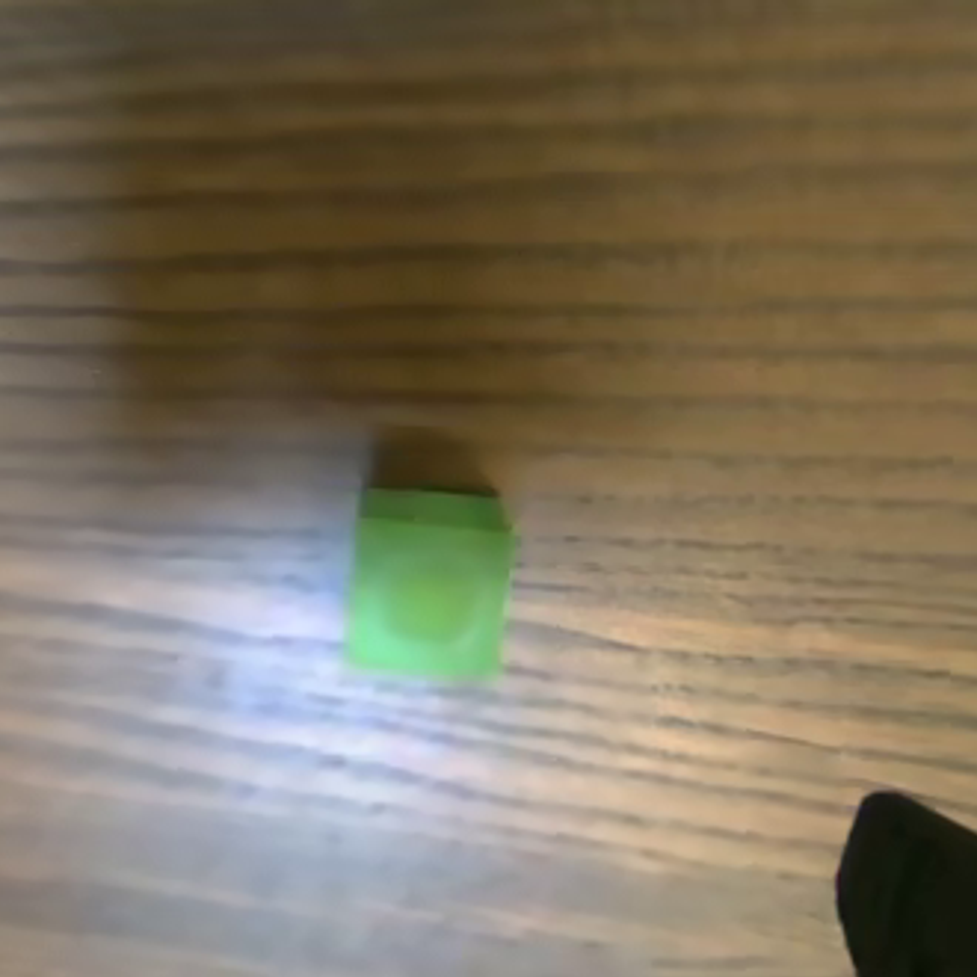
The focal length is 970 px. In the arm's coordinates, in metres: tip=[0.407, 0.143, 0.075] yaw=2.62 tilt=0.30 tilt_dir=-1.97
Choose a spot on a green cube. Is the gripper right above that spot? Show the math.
Green cube: at (436, 543)
Going straight down, the gripper lands at: (383, 641)
Gap right in the image ≈ 0.008 m
Gap up in the image ≈ 0.016 m
Image right, in the arm's axes = (cos(yaw), sin(yaw)) = (cos(2.62), sin(2.62)) = (-0.867, 0.498)
Image up, in the arm's axes = (-sin(yaw), cos(yaw)) = (-0.498, -0.867)
Move = gap right * image right + gap up * image up = 0.008 * (-0.867, 0.498) + 0.016 * (-0.498, -0.867) = (-0.015, -0.010) m
New position = tip + move = (0.407, 0.143) + (-0.015, -0.010) = (0.392, 0.133) m
Distance to move = sqrt((-0.015)^2 + (-0.010)^2) = 0.018 m
Lined up (within 0.02 m)? 0.018 < 0.02, so yes
